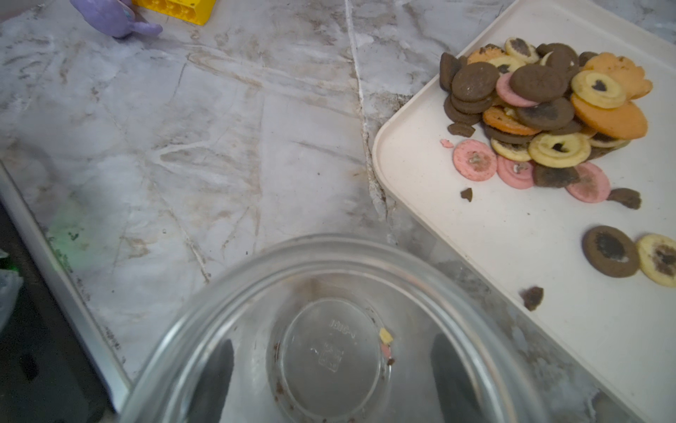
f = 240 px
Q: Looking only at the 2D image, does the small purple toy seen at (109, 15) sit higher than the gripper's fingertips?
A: Yes.
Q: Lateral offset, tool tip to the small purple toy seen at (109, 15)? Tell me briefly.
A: 7.5 inches to the left to line up with the small purple toy seen at (109, 15).
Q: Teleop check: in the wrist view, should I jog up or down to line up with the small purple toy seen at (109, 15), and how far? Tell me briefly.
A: I'd say 5.3 inches up.
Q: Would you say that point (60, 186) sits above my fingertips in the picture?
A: Yes.
